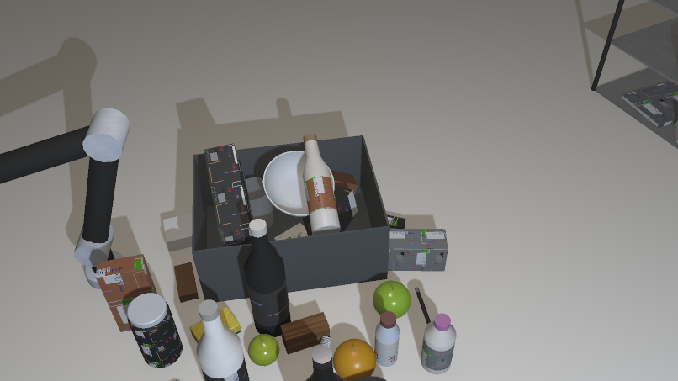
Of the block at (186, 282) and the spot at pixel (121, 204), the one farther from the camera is the spot at pixel (121, 204).
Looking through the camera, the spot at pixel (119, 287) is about 4.0 ft away.
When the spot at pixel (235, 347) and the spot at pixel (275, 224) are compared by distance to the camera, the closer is the spot at pixel (235, 347).
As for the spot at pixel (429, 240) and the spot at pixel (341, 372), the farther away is the spot at pixel (429, 240).
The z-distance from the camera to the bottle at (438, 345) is 3.8 ft.
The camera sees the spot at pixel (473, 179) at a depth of 5.3 ft.
